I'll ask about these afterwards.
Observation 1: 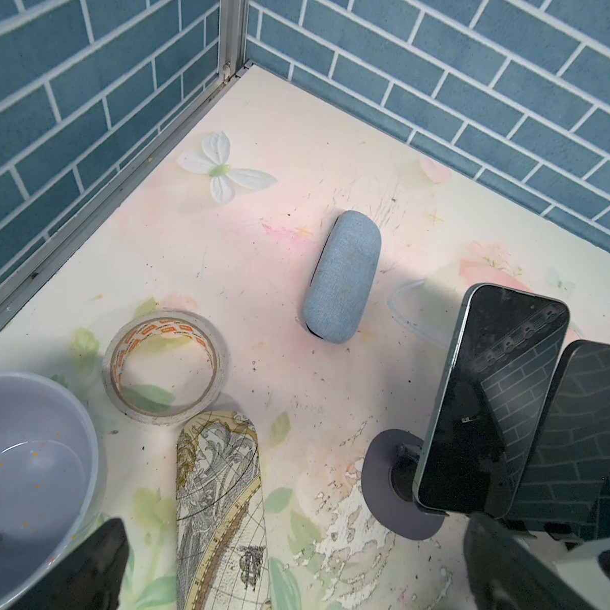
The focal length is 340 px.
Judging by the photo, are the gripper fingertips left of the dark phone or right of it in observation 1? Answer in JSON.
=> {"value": "left"}
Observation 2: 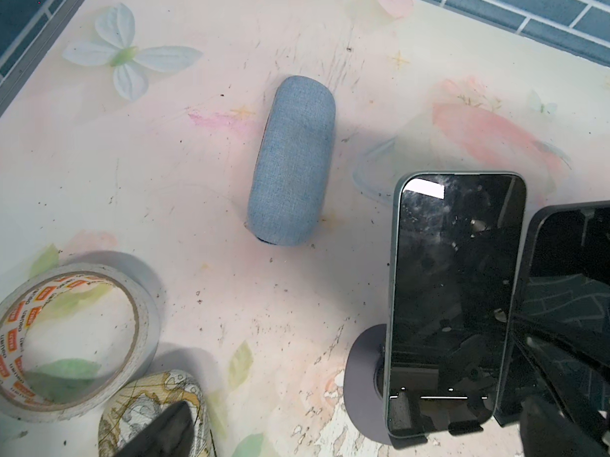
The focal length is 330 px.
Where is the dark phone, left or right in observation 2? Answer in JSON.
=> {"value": "right"}
